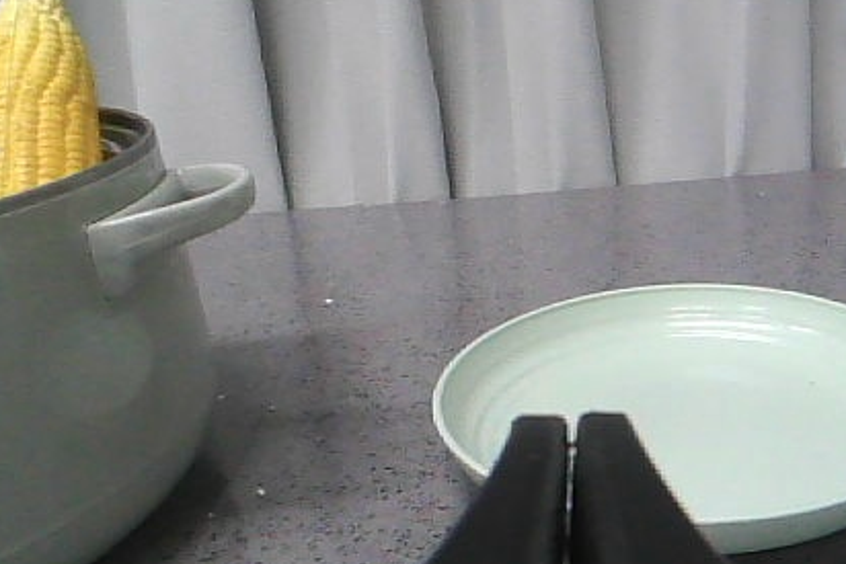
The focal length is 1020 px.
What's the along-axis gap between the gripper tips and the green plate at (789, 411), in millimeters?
Roughly 263 millimeters

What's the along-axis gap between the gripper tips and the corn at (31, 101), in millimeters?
Roughly 271 millimeters

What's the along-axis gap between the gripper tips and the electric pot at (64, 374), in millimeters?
Roughly 175 millimeters

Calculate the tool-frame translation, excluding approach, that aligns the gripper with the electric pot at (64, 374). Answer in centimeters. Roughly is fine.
15 centimeters to the left and 8 centimeters down

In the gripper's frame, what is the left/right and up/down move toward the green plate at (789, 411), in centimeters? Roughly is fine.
9 centimeters to the right and 15 centimeters down

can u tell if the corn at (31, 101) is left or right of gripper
Left

